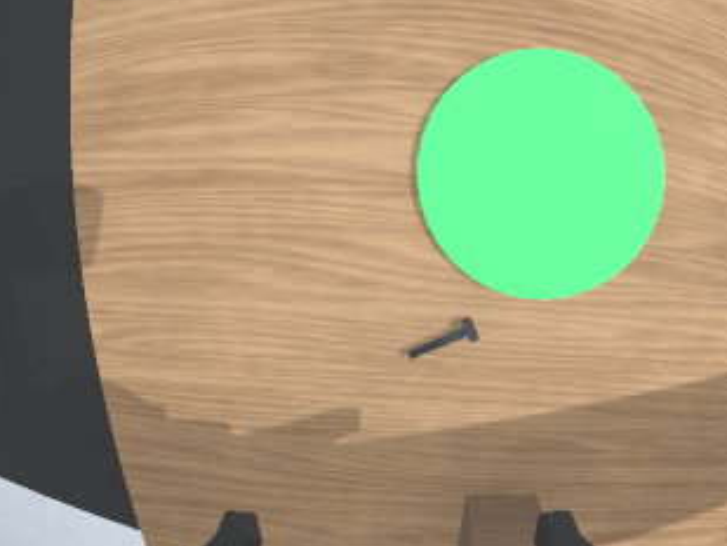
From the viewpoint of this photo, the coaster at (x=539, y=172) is 18.1 cm away.
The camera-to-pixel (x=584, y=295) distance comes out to 19.6 cm.
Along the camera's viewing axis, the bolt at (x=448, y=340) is 19.9 cm out.
